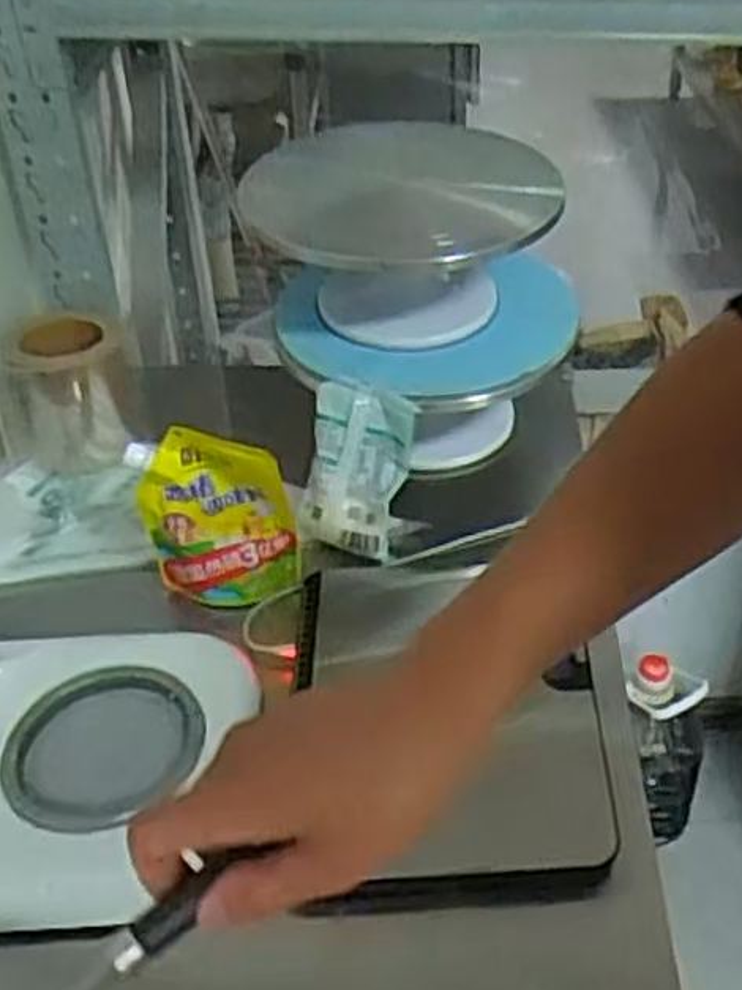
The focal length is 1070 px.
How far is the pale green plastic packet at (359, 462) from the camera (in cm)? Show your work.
Edges: (368, 387), (347, 553)
Real size ≈ 14.7 cm
Size in the image = √((368 − 347)² + (553 − 387)²) = 167 px
Depth = focal length × real size ÷ size in the image = 1070 × 14.7 ÷ 167 = 94.2 cm
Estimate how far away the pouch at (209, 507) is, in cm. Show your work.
Edges: (213, 435), (213, 609)
Real size ≈ 14.2 cm
Size in the image = 609 − 435 = 174 px
Depth = focal length × real size ÷ size in the image = 1070 × 14.2 ÷ 174 = 87.3 cm
